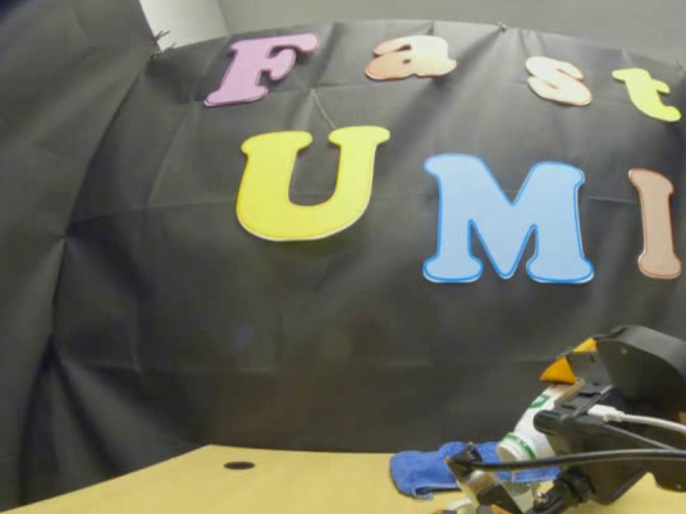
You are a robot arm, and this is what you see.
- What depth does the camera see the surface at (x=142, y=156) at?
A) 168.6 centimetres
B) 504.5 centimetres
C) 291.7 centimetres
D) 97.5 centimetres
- D) 97.5 centimetres
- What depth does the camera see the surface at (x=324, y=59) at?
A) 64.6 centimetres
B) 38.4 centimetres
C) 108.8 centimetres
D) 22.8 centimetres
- C) 108.8 centimetres
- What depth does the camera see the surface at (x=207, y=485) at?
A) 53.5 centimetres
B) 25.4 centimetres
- A) 53.5 centimetres
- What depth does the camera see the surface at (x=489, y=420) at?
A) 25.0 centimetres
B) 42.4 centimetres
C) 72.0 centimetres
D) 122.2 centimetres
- C) 72.0 centimetres
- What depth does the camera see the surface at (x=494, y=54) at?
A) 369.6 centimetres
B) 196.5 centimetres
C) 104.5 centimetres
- C) 104.5 centimetres
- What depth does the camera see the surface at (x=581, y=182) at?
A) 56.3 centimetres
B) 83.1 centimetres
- B) 83.1 centimetres
